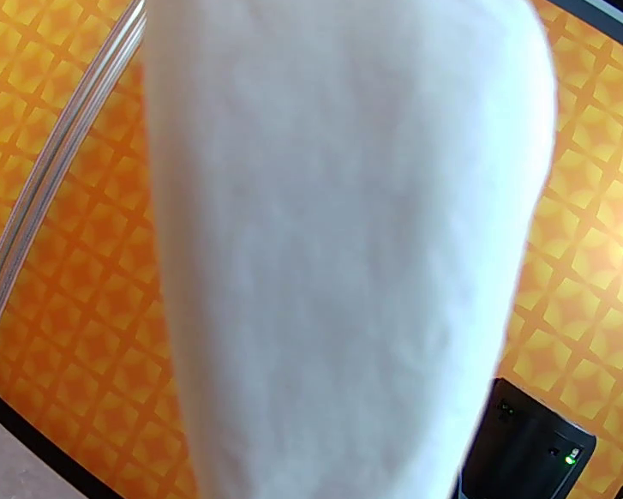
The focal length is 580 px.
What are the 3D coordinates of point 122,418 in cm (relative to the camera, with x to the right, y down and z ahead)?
(-26.8, 23.6, 76.0)

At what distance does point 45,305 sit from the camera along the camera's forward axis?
79.3cm

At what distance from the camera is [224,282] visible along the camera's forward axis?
47 mm

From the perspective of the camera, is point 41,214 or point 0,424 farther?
point 41,214

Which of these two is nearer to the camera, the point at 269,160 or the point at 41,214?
the point at 269,160

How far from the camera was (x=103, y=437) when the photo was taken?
0.764 metres

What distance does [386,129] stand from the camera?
4.7 centimetres

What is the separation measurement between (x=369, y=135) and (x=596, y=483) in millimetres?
770

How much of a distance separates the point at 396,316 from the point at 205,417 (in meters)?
0.019

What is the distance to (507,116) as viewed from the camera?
4.9 centimetres

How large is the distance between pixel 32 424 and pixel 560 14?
3.238ft

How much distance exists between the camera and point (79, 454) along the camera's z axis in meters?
0.770

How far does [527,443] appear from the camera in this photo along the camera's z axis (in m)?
0.231

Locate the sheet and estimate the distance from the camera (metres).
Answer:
[344,273], 0.048 metres

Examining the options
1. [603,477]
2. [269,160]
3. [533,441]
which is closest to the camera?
[269,160]

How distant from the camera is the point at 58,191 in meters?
0.801

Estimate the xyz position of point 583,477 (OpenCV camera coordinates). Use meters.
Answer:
(0.361, 0.291, 0.650)

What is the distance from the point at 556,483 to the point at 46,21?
2.410ft
